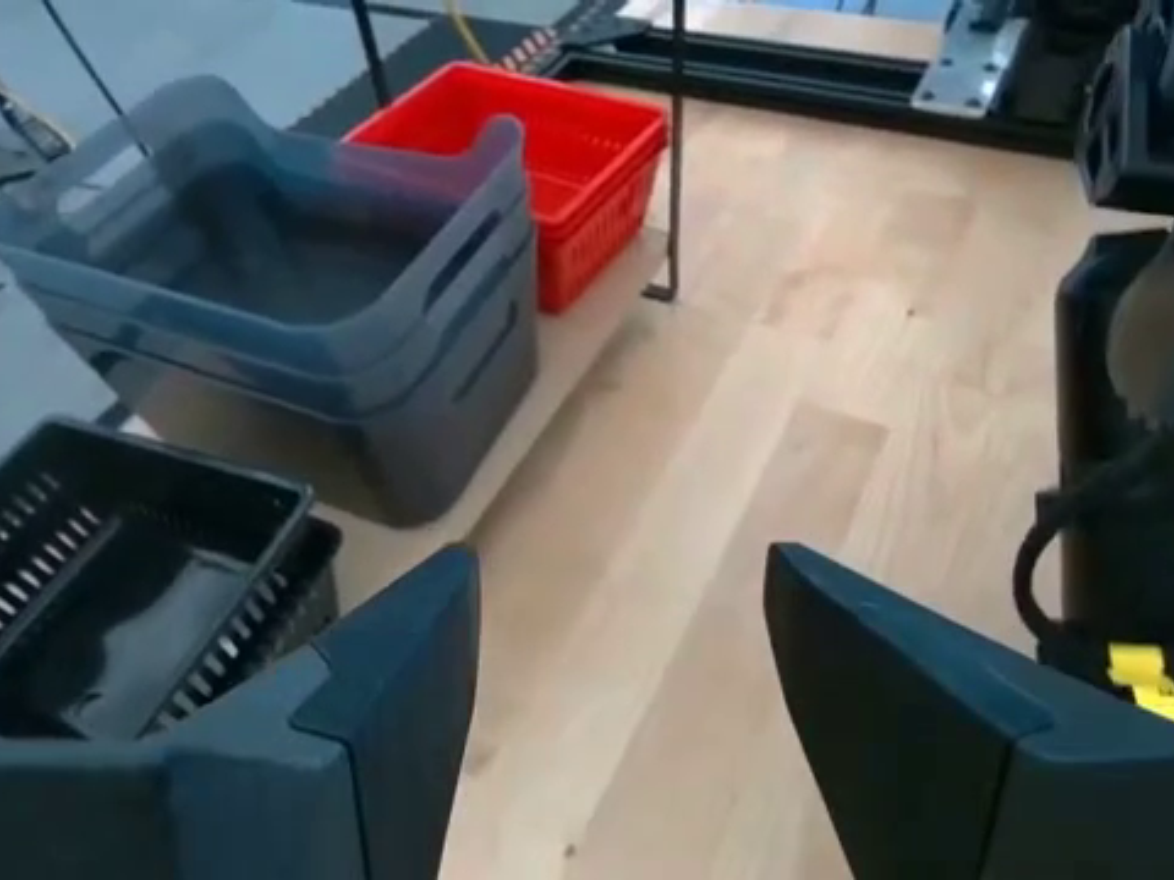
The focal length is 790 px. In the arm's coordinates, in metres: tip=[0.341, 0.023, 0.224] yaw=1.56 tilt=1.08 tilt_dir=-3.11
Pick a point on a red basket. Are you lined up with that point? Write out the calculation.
Red basket: pixel (546, 160)
Where the gripper would land if lowered straight down: below the picture
Gap right in the picture ≈ -0.026 m
Gap up in the picture ≈ 0.387 m
Picture right, in the arm's axes = (cos(yaw), sin(yaw)) = (cos(1.56), sin(1.56)) = (0.011, 1.000)
Picture up, in the arm's axes = (-sin(yaw), cos(yaw)) = (-1.000, 0.011)
Move = gap right * picture right + gap up * picture up = -0.026 * (0.011, 1.000) + 0.387 * (-1.000, 0.011) = (-0.387, -0.022) m
Goal = tip + move = (0.341, 0.023) + (-0.387, -0.022) = (-0.046, 0.001) m
Length of the move = sqrt((-0.387)^2 + (-0.022)^2) = 0.388 m
Lined up (within 0.02 m)? 0.388 >= 0.02, so no
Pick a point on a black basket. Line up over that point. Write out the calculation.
Black basket: pixel (84, 575)
Where the gripper would land if lowered straight down: below the picture
Gap right in the picture ≈ -0.243 m
Gap up in the picture ≈ 0.138 m
Picture right, in the arm's axes = (cos(yaw), sin(yaw)) = (cos(1.56), sin(1.56)) = (0.011, 1.000)
Picture up, in the arm's axes = (-sin(yaw), cos(yaw)) = (-1.000, 0.011)
Move = gap right * picture right + gap up * picture up = -0.243 * (0.011, 1.000) + 0.138 * (-1.000, 0.011) = (-0.141, -0.241) m
Goal = tip + move = (0.341, 0.023) + (-0.141, -0.241) = (0.200, -0.218) m
Length of the move = sqrt((-0.141)^2 + (-0.241)^2) = 0.279 m
Lined up already (within 0.02 m)? 0.279 >= 0.02, so no
